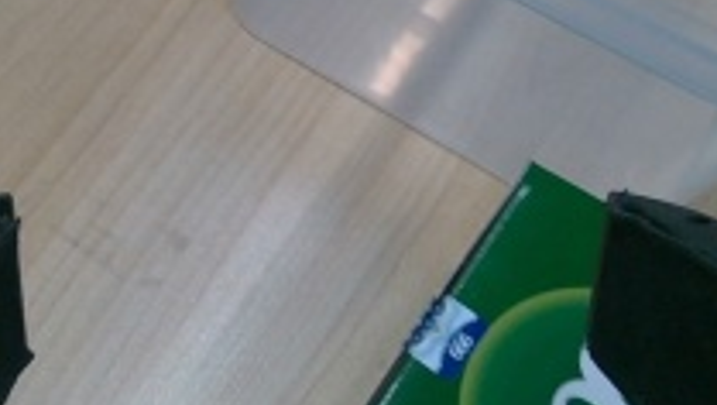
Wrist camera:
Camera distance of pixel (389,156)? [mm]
~260 mm

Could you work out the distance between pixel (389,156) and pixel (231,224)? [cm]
~5.9 cm

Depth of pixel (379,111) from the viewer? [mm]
~266 mm

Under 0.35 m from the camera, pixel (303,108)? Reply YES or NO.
YES

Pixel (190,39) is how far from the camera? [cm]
~27.0 cm

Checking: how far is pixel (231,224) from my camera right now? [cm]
~24.5 cm

